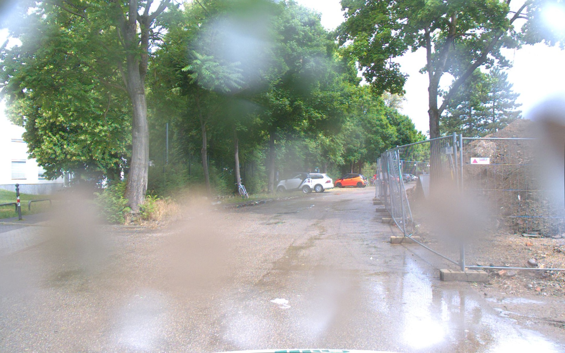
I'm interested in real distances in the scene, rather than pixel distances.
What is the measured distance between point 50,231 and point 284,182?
77.7ft

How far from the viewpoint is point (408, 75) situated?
17915mm

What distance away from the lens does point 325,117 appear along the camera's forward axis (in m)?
26.8

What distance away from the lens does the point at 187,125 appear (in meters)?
20.3

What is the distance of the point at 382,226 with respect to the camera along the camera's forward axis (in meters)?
12.8

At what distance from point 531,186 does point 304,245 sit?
26.4 feet

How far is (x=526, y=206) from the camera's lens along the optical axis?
13.4 m

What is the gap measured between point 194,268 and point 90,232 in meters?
5.73

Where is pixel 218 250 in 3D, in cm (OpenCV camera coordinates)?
(-137, 147, 955)

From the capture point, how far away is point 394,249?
9.46 metres

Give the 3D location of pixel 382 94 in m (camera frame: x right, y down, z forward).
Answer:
(3.79, -2.98, 18.82)

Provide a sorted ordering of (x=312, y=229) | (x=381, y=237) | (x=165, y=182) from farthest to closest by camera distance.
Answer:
1. (x=165, y=182)
2. (x=312, y=229)
3. (x=381, y=237)

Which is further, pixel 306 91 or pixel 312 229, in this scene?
pixel 306 91

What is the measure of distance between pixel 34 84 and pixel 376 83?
11961 mm

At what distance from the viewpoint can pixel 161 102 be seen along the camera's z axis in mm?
16174

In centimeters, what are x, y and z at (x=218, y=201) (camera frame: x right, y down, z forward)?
(-295, 116, 2051)

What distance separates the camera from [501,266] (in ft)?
22.0

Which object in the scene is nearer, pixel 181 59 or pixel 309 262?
pixel 309 262

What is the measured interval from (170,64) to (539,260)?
1366 centimetres

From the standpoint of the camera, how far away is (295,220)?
48.4 ft

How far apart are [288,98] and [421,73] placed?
25.2 feet

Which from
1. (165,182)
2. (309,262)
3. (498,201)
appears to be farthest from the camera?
(165,182)

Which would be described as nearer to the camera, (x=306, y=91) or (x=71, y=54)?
(x=71, y=54)
